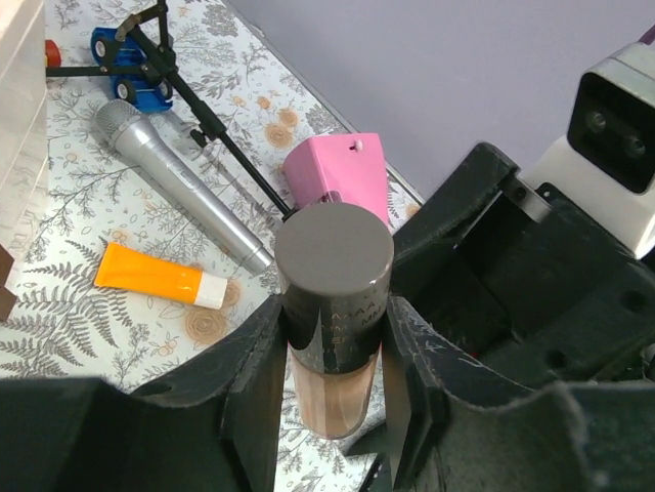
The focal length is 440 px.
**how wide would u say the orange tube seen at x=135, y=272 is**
For the orange tube seen at x=135, y=272, the width is 1.4 inches.

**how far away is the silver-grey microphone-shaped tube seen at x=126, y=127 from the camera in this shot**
The z-distance from the camera to the silver-grey microphone-shaped tube seen at x=126, y=127 is 17.3 inches.

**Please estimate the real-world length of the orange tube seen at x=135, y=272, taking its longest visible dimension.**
The actual length of the orange tube seen at x=135, y=272 is close to 4.6 inches.

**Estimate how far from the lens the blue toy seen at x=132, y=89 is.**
The z-distance from the camera to the blue toy seen at x=132, y=89 is 18.4 inches.

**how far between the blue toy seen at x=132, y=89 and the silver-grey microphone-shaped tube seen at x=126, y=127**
A string stretched from the blue toy seen at x=132, y=89 to the silver-grey microphone-shaped tube seen at x=126, y=127 would measure 2.2 inches.

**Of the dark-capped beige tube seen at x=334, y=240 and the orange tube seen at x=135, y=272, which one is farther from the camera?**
Of the orange tube seen at x=135, y=272 and the dark-capped beige tube seen at x=334, y=240, the more distant from the viewpoint is the orange tube.

